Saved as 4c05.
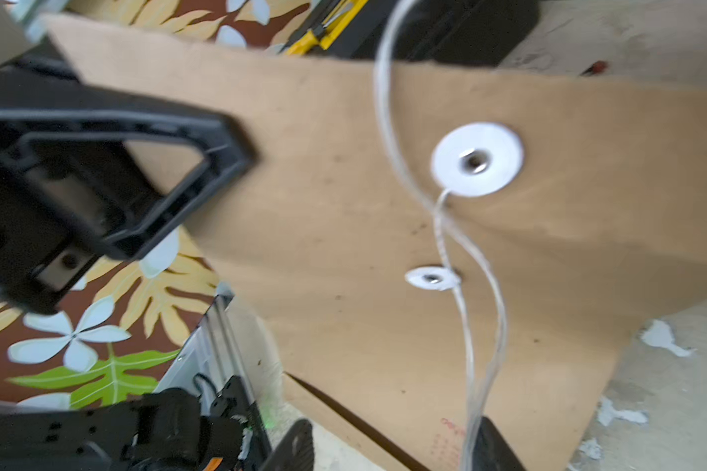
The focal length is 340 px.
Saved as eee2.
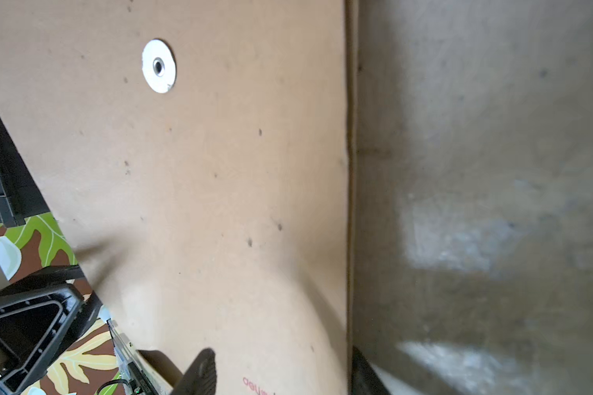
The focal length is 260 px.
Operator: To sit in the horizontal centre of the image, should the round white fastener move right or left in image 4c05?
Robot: Left
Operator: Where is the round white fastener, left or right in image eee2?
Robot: Left
